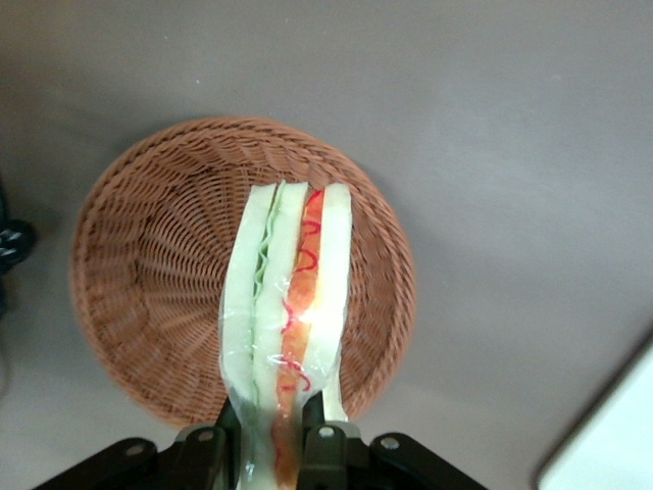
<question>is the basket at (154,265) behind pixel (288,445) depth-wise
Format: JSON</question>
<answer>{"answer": true}</answer>
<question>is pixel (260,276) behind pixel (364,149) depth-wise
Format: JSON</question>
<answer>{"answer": false}</answer>
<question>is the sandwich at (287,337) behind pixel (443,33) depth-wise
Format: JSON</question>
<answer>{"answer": false}</answer>
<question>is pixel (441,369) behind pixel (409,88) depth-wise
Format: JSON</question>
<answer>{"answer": true}</answer>
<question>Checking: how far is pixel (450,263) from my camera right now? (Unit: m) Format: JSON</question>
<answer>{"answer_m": 0.365}</answer>
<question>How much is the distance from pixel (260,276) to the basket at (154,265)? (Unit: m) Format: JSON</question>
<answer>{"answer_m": 0.267}</answer>
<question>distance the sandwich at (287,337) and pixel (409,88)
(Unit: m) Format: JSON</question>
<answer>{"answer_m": 0.268}</answer>
